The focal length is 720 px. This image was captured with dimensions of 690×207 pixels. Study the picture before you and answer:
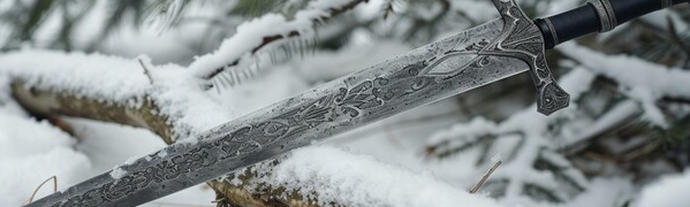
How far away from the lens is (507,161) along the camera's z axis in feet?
5.91

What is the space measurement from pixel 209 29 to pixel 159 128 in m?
1.26

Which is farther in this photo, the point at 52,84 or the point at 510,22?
the point at 52,84

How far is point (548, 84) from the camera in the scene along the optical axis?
1164 mm

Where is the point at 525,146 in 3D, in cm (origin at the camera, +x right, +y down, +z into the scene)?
(43, 10, 174)

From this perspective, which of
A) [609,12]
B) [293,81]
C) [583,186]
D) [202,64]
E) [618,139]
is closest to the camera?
[609,12]

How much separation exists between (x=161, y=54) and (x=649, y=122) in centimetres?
186

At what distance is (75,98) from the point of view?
1630 mm

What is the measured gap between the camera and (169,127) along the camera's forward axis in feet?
4.42

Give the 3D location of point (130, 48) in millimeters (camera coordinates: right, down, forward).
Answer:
(-873, -223, 2892)

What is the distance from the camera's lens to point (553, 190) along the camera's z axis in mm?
1639

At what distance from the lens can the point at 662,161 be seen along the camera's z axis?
6.22 ft

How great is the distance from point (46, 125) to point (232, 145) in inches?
30.9

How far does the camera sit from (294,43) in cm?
150

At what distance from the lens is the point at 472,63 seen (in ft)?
3.76

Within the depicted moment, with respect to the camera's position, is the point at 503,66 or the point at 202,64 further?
the point at 202,64

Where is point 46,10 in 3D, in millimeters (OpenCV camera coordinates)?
(-945, -294, 2238)

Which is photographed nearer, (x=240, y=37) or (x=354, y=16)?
(x=240, y=37)

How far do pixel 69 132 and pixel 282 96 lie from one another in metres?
0.73

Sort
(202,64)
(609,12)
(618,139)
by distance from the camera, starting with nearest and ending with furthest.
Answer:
(609,12) → (202,64) → (618,139)

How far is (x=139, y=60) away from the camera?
142 centimetres

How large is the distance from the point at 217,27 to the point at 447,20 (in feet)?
2.92

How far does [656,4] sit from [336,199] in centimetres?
58
